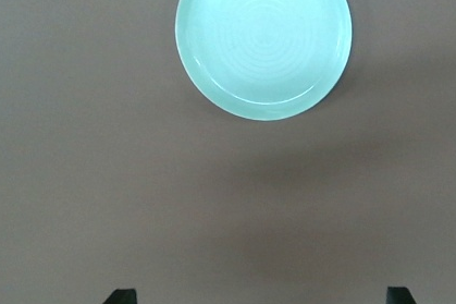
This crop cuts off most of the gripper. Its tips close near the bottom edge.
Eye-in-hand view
Input: How far are the fingers' ends from the plate at pixel (x=265, y=29) (centimeters)? Answer in JSON.
Output: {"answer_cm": 33.4}
